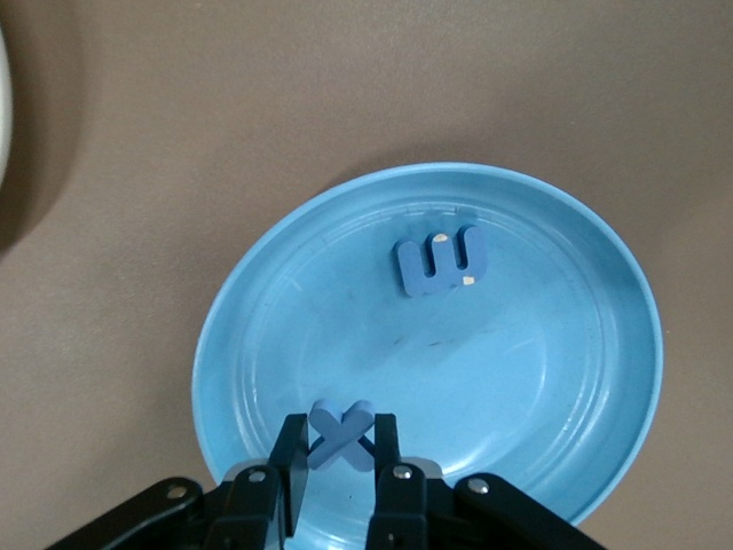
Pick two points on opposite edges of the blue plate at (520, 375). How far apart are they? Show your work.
True size ≈ 18.4 cm
Opposite edges: (213, 306), (661, 360)
Size in pixels = √((661 - 213)² + (360 - 306)²) = 451 px
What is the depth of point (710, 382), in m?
0.225
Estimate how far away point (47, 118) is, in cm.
16.8
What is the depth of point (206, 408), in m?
0.180
